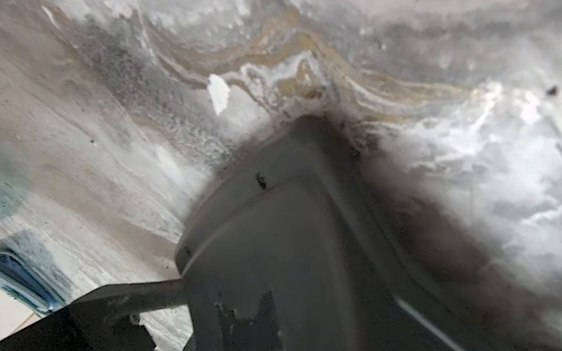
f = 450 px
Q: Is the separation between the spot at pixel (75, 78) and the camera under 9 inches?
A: Yes.
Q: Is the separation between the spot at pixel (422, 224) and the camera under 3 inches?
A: No.
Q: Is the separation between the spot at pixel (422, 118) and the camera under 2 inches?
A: No.
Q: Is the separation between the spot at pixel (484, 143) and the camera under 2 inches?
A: No.
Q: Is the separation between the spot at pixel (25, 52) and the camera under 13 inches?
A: Yes.
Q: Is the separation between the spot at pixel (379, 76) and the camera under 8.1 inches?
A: Yes.
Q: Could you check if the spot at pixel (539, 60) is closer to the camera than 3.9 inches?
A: Yes.
